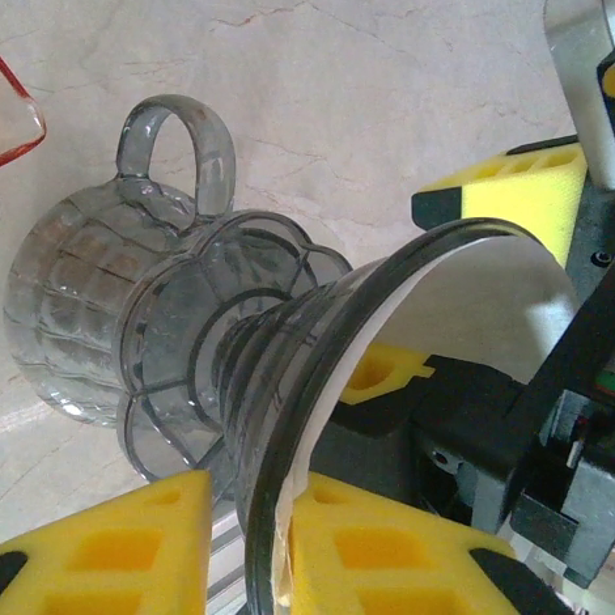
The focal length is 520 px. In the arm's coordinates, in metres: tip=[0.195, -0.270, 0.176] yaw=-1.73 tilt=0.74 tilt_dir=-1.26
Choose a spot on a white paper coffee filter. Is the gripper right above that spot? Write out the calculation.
White paper coffee filter: at (458, 314)
Spot straight below the gripper: (9, 348)
Gap right in the image ≈ 0.064 m
Gap up in the image ≈ 0.026 m
Image right, in the arm's axes = (cos(yaw), sin(yaw)) = (cos(-1.73), sin(-1.73)) = (-0.159, -0.987)
Image up, in the arm's axes = (-sin(yaw), cos(yaw)) = (0.987, -0.159)
Move = gap right × image right + gap up × image up = 0.064 × (-0.159, -0.987) + 0.026 × (0.987, -0.159) = (0.015, -0.067) m
Goal = tip + move = (0.195, -0.270) + (0.015, -0.067) = (0.210, -0.337) m
Distance to move = √(0.015² + (-0.067)²) = 0.069 m
Lined up (within 0.02 m)? 0.069 ≥ 0.02, so no
